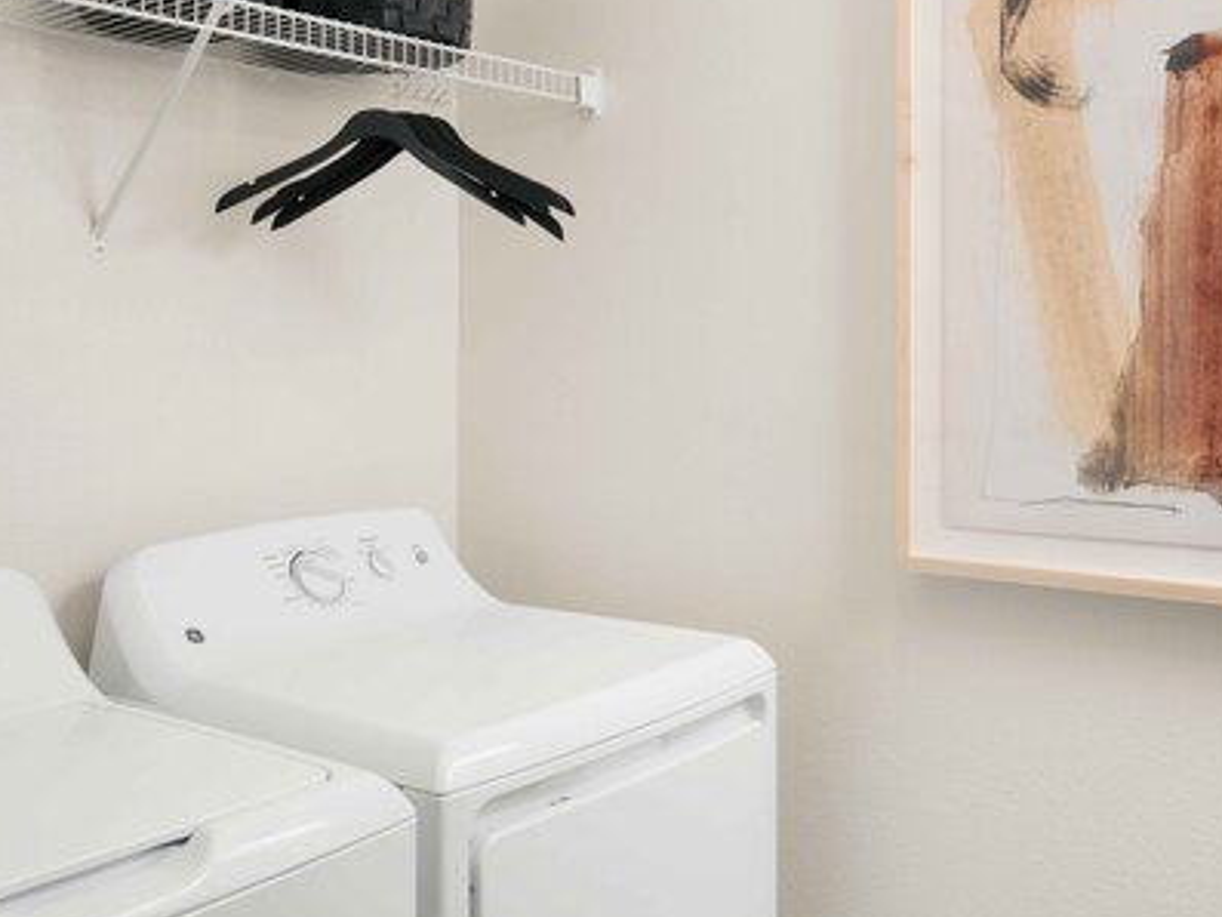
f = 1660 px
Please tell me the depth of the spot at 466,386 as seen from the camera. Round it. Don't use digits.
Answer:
Two hundred thirty-eight centimetres
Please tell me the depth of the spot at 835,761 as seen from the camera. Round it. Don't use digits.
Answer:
Two hundred centimetres
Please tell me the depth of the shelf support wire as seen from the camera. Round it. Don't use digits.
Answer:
One hundred eighty-two centimetres
